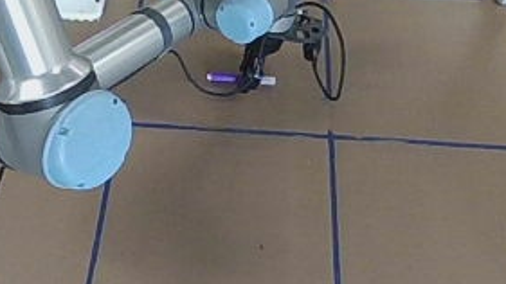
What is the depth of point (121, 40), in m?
0.968
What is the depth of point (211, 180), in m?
1.181
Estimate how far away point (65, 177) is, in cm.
73.3
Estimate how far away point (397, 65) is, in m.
1.343
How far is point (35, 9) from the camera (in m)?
0.690
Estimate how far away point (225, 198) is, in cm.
116.0
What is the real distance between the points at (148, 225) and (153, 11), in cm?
35.8
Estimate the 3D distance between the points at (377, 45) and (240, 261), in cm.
57.2
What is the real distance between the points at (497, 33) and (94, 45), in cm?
89.5
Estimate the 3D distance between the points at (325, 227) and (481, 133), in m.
0.368
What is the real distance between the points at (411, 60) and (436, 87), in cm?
8.0
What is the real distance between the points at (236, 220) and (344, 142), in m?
0.262
